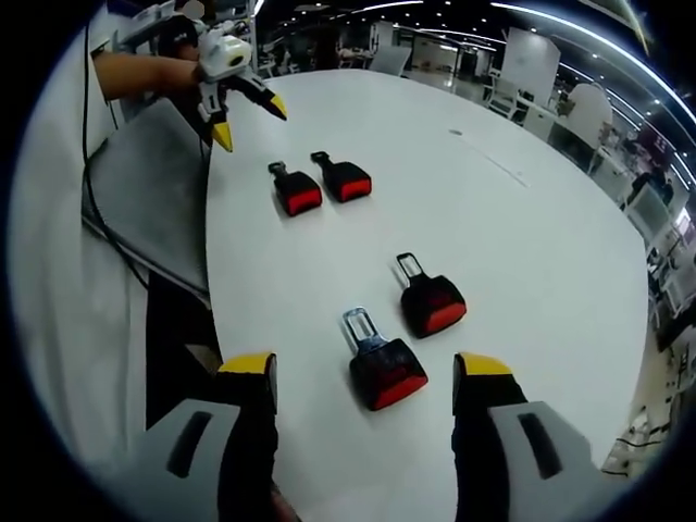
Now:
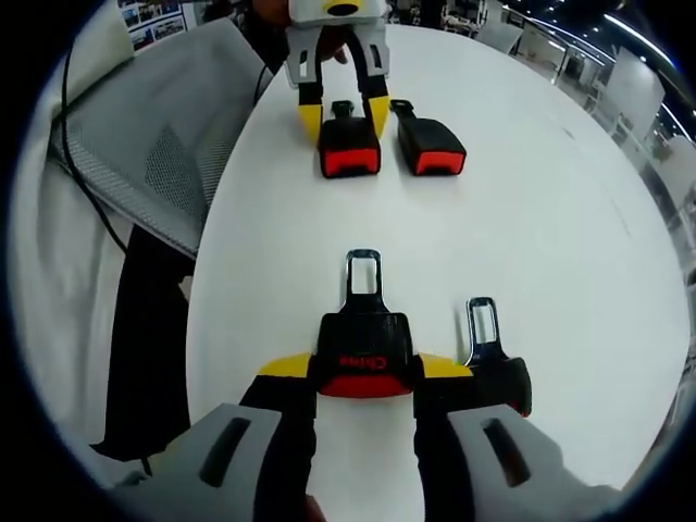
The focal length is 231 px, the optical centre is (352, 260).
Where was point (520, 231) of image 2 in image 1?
[423, 215]
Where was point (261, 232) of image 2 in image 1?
[256, 260]
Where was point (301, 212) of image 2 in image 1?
[279, 242]
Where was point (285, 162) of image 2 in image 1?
[254, 214]
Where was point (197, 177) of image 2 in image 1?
[189, 236]
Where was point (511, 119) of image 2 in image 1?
[406, 138]
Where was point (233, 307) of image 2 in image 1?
[253, 308]
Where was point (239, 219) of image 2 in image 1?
[236, 256]
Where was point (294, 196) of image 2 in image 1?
[269, 234]
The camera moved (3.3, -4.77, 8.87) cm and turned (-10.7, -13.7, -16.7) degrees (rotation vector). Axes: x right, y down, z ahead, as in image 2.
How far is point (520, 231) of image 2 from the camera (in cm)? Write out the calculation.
Match in image 1: (423, 215)
Lens distortion: too large to triangulate
Depth by eye ≈ 17.0 cm
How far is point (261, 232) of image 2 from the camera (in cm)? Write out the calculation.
Match in image 1: (256, 260)
Lens distortion: small
Without the rotation = (256, 260) rotated by (10.7, 13.7, 16.7) degrees = (324, 199)
Shift in x = 324 - 261 = 63 px
Pixels from centre = 324 - 352 = -28 px
Depth = (focal length × move right - pixels from centre × move ahead) / shift = (231 × 3.3 - (-28) × 8.87) / 63 = (762.3 - (-248.36)) / 63 = 1010.66 / 63 = 16.0 cm
